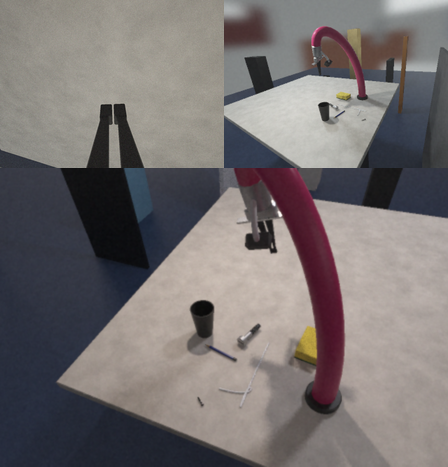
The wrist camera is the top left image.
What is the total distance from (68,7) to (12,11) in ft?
0.467

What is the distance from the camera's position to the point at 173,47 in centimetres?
32.8

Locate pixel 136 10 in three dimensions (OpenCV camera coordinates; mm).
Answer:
(46, -137, 303)

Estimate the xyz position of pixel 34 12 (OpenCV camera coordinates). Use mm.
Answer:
(-173, -158, 360)

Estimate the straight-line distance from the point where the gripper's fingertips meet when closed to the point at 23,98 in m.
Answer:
0.546

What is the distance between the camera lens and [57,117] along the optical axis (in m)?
0.587

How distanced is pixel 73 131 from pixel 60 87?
0.715 feet

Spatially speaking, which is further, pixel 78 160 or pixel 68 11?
pixel 78 160

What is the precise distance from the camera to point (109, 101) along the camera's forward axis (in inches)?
18.42

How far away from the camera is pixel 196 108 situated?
1.327 feet

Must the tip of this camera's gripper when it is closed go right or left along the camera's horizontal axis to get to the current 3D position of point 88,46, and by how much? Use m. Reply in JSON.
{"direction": "left", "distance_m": 0.056}

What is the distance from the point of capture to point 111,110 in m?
0.112

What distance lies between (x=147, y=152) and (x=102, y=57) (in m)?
0.390

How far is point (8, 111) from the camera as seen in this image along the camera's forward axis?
0.652m

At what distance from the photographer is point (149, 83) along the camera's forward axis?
1.297 feet

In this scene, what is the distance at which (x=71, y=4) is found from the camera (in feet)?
1.072

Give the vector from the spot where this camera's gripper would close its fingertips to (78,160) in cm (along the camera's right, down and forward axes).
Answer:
(-15.7, 34.5, 64.3)

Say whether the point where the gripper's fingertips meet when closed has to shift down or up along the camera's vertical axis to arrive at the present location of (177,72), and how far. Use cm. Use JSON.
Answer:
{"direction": "up", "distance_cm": 4.3}

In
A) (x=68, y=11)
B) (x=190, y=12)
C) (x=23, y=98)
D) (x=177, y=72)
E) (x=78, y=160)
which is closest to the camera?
(x=190, y=12)

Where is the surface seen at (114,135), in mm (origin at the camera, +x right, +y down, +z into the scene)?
(8, 182, 568)

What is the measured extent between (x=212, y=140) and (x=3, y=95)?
2.312 feet

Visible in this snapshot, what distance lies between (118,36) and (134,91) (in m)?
0.150

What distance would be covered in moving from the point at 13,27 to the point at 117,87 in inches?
11.67

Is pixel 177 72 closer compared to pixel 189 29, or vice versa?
pixel 189 29

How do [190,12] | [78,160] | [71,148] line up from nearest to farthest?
[190,12] → [71,148] → [78,160]

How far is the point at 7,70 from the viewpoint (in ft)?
1.638

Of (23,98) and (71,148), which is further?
(71,148)
